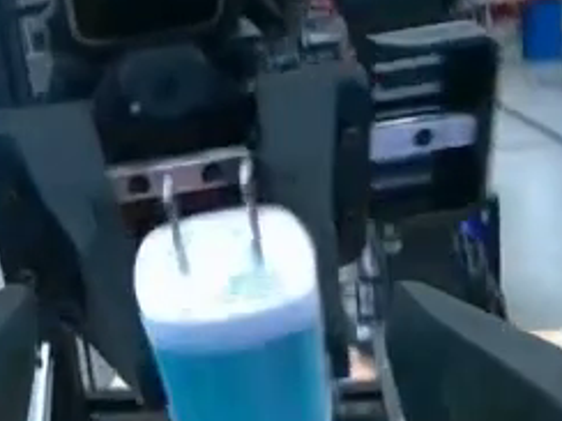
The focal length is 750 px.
the spot at pixel (215,100) depth estimate (cm): 21
Distance (the spot at pixel (24,323), the spot at pixel (480,86)) (cm): 16
straight-line distance the spot at pixel (323,146) to the spot at pixel (210,192) (cm): 4
depth to the spot at pixel (24,323) (cm): 9
the spot at pixel (480,86)/the spot at pixel (376,364) farther from lens: spot at pixel (376,364)
nearer the camera, the spot at pixel (323,146) or the spot at pixel (521,228): spot at pixel (323,146)
camera depth of the spot at pixel (210,192) (cm): 21
point-to-point distance the spot at pixel (376,364)–the spot at pixel (521,228) (cm): 306
